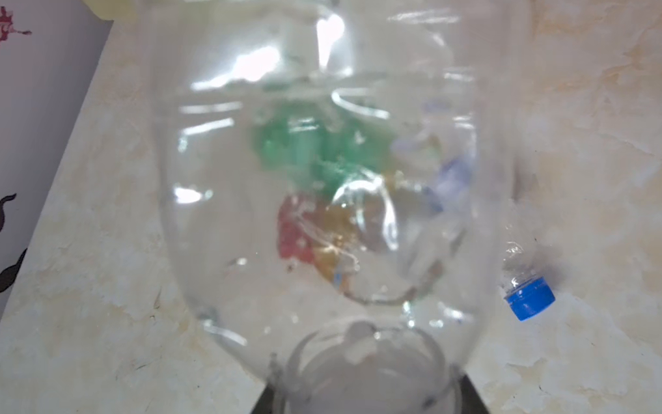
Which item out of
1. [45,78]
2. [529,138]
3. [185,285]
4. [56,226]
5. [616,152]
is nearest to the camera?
[616,152]

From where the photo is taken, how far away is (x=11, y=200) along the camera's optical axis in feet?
2.357

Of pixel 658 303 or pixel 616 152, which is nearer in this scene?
pixel 658 303

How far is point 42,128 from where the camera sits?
73.2cm

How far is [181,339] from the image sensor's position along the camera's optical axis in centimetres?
49.9

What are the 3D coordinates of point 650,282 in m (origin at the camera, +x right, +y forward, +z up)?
(0.224, 0.297, -0.048)

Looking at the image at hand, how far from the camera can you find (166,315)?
0.518m

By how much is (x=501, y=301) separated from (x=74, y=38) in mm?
764

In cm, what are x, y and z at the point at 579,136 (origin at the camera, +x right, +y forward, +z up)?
(20.2, 33.5, 5.4)

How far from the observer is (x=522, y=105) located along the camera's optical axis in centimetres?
36.3

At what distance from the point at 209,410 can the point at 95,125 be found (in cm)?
43.2

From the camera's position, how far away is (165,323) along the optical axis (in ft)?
1.695

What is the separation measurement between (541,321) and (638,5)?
25.7 cm

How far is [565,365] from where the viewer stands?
315 millimetres

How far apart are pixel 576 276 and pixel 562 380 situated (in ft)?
0.226

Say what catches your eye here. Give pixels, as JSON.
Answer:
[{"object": "clear bottle", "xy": [336, 79]}]

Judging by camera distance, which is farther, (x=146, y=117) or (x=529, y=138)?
(x=146, y=117)

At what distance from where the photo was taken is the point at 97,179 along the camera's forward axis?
639mm
